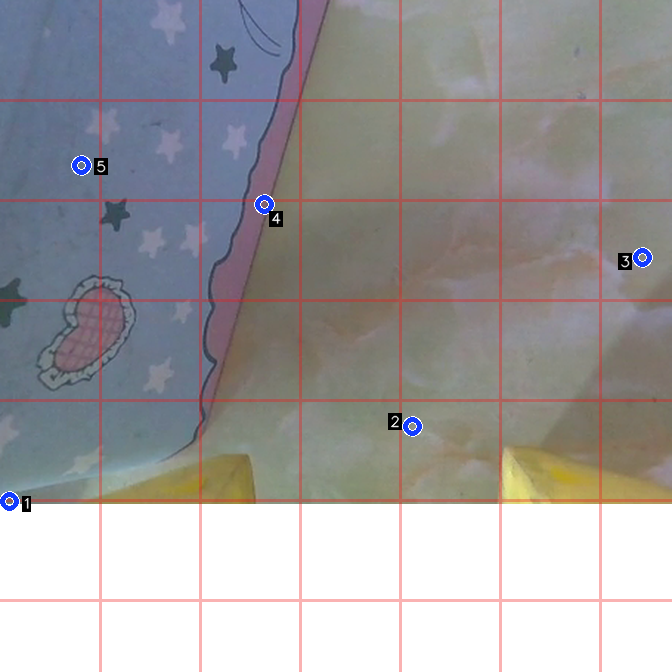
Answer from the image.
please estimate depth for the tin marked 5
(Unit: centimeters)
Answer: 8
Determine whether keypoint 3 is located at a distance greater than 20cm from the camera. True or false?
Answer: False
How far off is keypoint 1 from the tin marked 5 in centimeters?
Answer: 11
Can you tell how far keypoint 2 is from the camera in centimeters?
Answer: 10
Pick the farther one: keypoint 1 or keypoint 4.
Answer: keypoint 1
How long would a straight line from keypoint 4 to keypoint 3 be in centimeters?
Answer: 7
